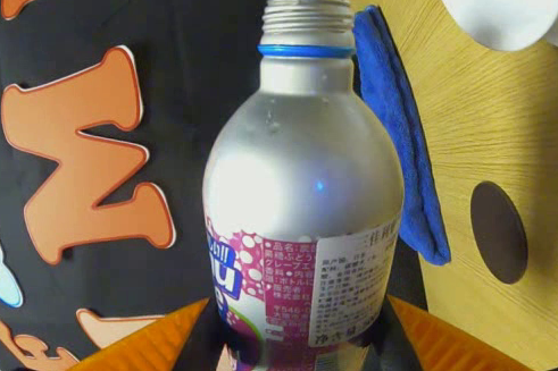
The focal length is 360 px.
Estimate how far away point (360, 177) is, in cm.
9.1
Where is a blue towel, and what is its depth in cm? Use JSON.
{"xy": [385, 92], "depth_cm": 40.7}
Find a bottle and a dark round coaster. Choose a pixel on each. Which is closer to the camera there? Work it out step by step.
Bottle: pixel (305, 177), depth ~ 8.7 cm
Dark round coaster: pixel (491, 211), depth ~ 26.0 cm
Compare the depths: 8.7 < 26.0
Closer to the camera: bottle
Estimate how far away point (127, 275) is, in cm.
55.8
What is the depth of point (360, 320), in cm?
10.6
